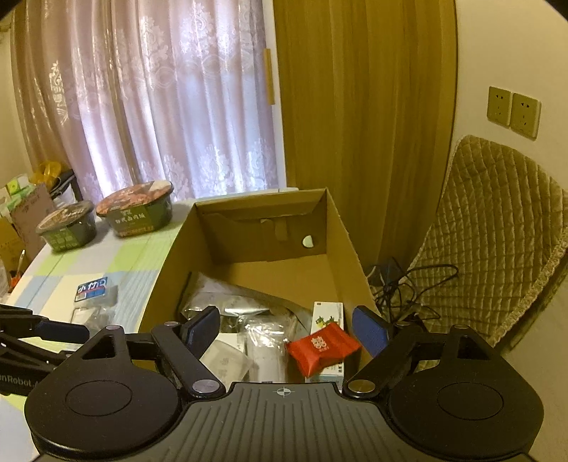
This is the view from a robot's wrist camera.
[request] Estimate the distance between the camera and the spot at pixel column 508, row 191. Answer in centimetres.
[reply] 40.5
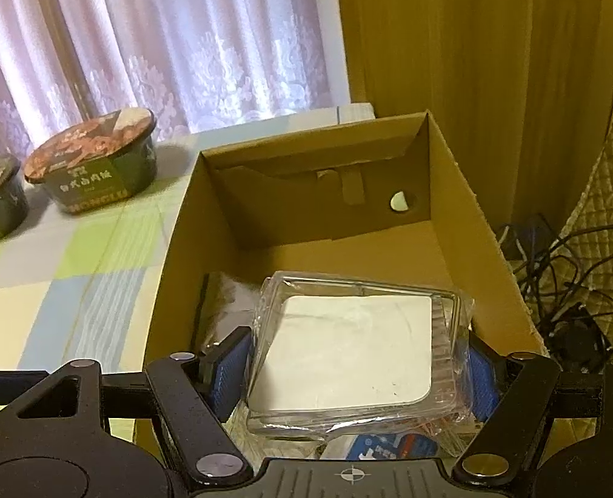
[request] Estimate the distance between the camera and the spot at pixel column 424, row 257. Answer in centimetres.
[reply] 43.1
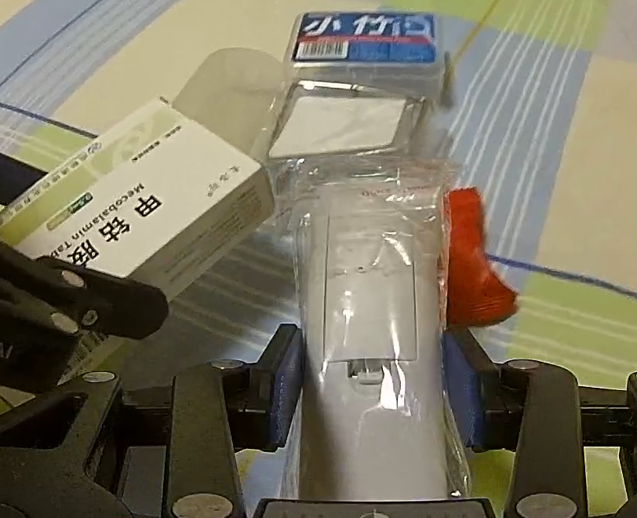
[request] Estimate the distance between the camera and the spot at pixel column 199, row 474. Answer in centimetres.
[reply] 6.9
